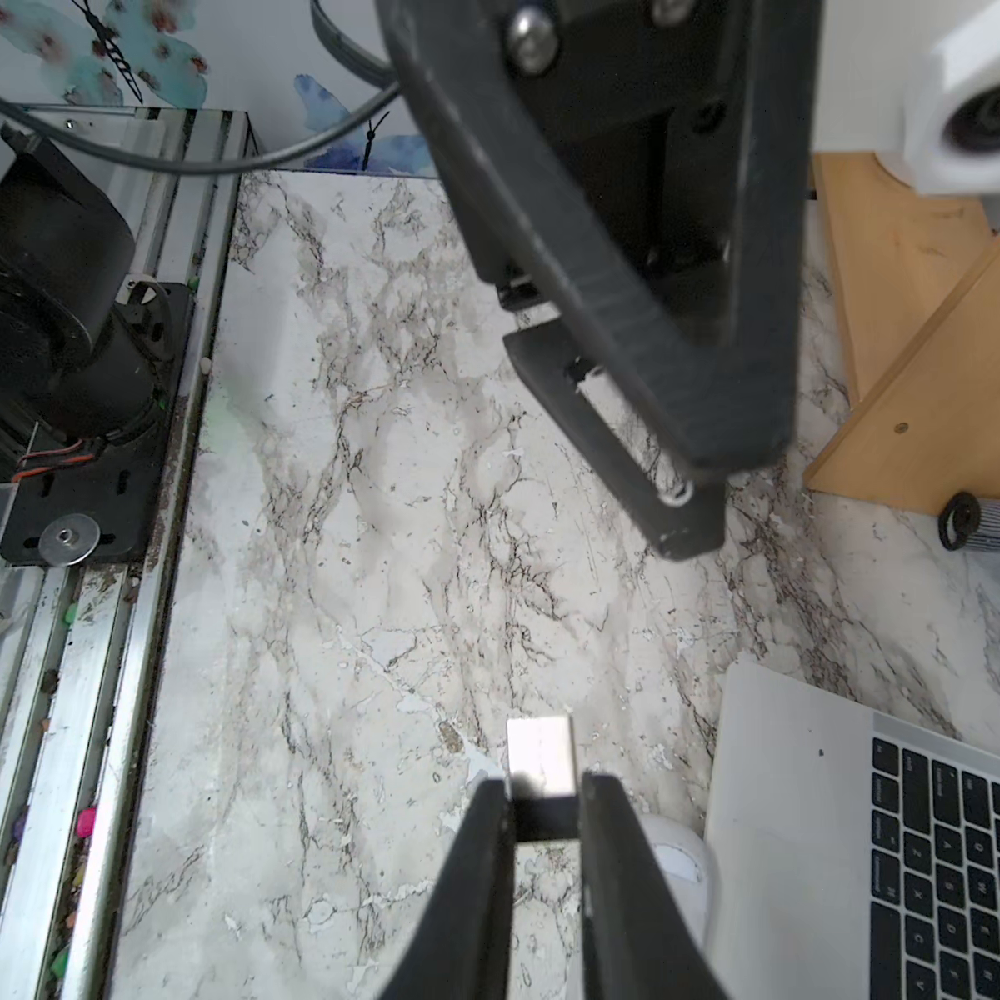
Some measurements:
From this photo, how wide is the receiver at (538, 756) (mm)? 12 millimeters
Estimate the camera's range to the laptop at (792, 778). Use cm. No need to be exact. 32 centimeters
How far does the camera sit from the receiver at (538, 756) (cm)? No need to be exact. 10 centimeters
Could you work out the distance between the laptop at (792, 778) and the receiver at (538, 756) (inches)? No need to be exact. 11 inches
